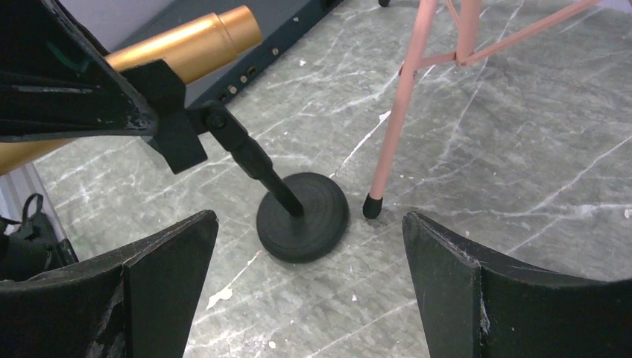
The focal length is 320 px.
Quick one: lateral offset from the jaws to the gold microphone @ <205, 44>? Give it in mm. Left by 54 millimetres.
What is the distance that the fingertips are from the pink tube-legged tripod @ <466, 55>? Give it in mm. Approximately 319 millimetres.
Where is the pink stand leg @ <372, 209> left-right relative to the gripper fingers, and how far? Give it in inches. Right by 2.3 inches.
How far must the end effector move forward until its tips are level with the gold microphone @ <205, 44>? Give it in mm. Approximately 74 millimetres.
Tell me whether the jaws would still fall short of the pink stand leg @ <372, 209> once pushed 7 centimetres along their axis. Yes.
